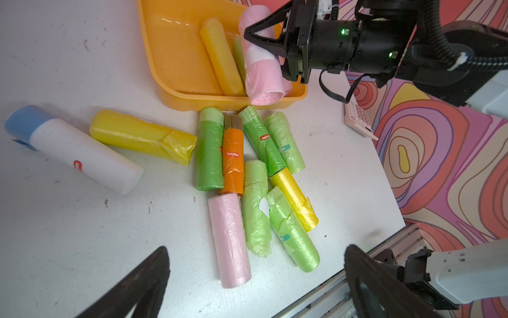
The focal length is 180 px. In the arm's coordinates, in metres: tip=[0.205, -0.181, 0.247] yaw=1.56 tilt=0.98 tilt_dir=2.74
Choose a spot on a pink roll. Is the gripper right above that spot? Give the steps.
Pink roll: at (262, 79)
Spot straight below the gripper: (183, 245)
Offset right in the image ≈ 0.051 m
Offset up in the image ≈ 0.200 m
Image right, in the arm's axes = (cos(yaw), sin(yaw)) = (cos(1.56), sin(1.56)) = (0.011, 1.000)
Image up, in the arm's axes = (-sin(yaw), cos(yaw)) = (-1.000, 0.011)
Move = offset right · image right + offset up · image up = 0.051 · (0.011, 1.000) + 0.200 · (-1.000, 0.011) = (-0.199, 0.053) m
New position = tip + move = (0.205, -0.181) + (-0.199, 0.053) = (0.006, -0.128) m
Length of the move = √((-0.199)² + 0.053²) = 0.206 m
Lined up (within 0.02 m)? 0.206 ≥ 0.02, so no
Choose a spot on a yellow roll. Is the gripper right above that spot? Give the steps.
Yellow roll: at (220, 58)
Spot straight below the gripper: (183, 245)
Offset right in the image ≈ 0.017 m
Offset up in the image ≈ 0.344 m
Image right, in the arm's axes = (cos(yaw), sin(yaw)) = (cos(1.56), sin(1.56)) = (0.011, 1.000)
Image up, in the arm's axes = (-sin(yaw), cos(yaw)) = (-1.000, 0.011)
Move = offset right · image right + offset up · image up = 0.017 · (0.011, 1.000) + 0.344 · (-1.000, 0.011) = (-0.344, 0.021) m
New position = tip + move = (0.205, -0.181) + (-0.344, 0.021) = (-0.139, -0.160) m
Length of the move = √((-0.344)² + 0.021²) = 0.345 m
Lined up (within 0.02 m)? 0.345 ≥ 0.02, so no
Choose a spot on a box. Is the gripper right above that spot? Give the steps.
Box: at (176, 55)
Spot straight below the gripper: (183, 245)
Offset right in the image ≈ -0.068 m
Offset up in the image ≈ 0.345 m
Image right, in the arm's axes = (cos(yaw), sin(yaw)) = (cos(1.56), sin(1.56)) = (0.011, 1.000)
Image up, in the arm's axes = (-sin(yaw), cos(yaw)) = (-1.000, 0.011)
Move = offset right · image right + offset up · image up = -0.068 · (0.011, 1.000) + 0.345 · (-1.000, 0.011) = (-0.346, -0.064) m
New position = tip + move = (0.205, -0.181) + (-0.346, -0.064) = (-0.141, -0.245) m
Length of the move = √((-0.346)² + (-0.064)²) = 0.352 m
Lined up (within 0.02 m)? 0.352 ≥ 0.02, so no
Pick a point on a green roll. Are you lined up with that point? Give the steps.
Green roll: at (237, 55)
Spot straight below the gripper: (183, 245)
Offset right in the image ≈ 0.058 m
Offset up in the image ≈ 0.379 m
Image right, in the arm's axes = (cos(yaw), sin(yaw)) = (cos(1.56), sin(1.56)) = (0.011, 1.000)
Image up, in the arm's axes = (-sin(yaw), cos(yaw)) = (-1.000, 0.011)
Move = offset right · image right + offset up · image up = 0.058 · (0.011, 1.000) + 0.379 · (-1.000, 0.011) = (-0.378, 0.062) m
New position = tip + move = (0.205, -0.181) + (-0.378, 0.062) = (-0.173, -0.119) m
Length of the move = √((-0.378)² + 0.062²) = 0.383 m
Lined up (within 0.02 m)? 0.383 ≥ 0.02, so no
